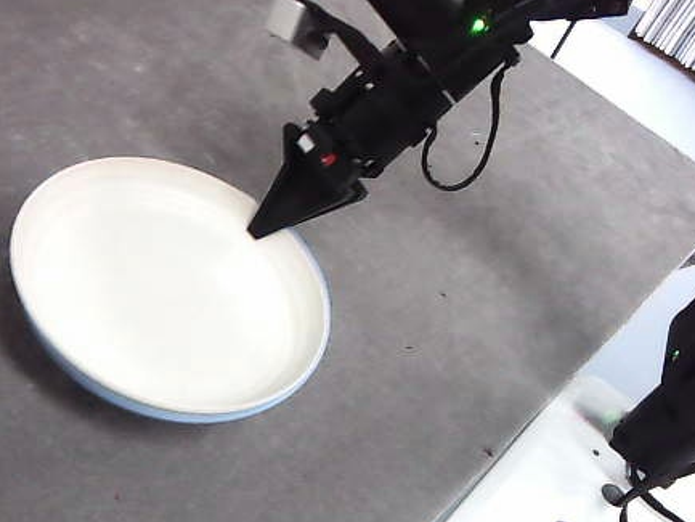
<question>narrower than 110 mm, the white plate? (Y/N)</question>
<answer>N</answer>
<question>What's the distance to the white plate from the camera position?</question>
<answer>513 mm</answer>
